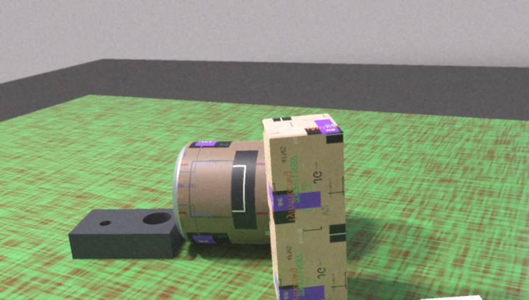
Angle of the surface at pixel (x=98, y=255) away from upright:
0°
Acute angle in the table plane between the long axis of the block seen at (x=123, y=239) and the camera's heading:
82°
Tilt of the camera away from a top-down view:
72°
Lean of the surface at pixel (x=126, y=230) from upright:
89°
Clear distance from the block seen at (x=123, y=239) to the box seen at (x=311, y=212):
8.1 centimetres
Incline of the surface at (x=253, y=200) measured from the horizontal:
75°
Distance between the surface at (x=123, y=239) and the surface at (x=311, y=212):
15.8 centimetres
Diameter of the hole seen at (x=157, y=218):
2.1 centimetres
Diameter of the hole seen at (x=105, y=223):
0.9 centimetres
